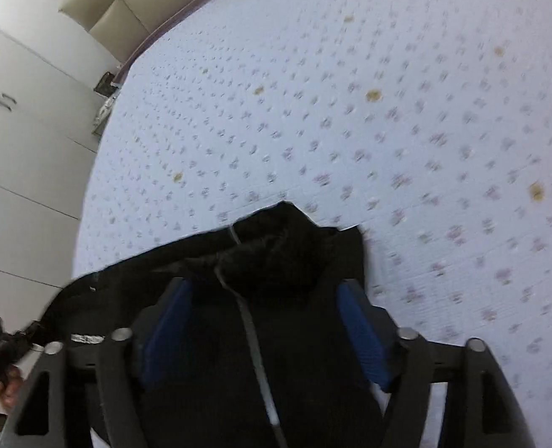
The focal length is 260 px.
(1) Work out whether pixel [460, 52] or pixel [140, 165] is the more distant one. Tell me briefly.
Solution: I'd go with pixel [140, 165].
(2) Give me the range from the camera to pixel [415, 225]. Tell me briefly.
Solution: Depth: 0.206 m.
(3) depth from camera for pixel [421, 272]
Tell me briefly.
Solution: The camera is 0.191 m from pixel [421, 272].
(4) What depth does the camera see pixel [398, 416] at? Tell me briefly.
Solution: Approximately 0.042 m.
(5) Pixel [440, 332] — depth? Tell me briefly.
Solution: That's 0.166 m.
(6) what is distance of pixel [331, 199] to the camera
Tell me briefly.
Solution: I'd say 0.255 m.
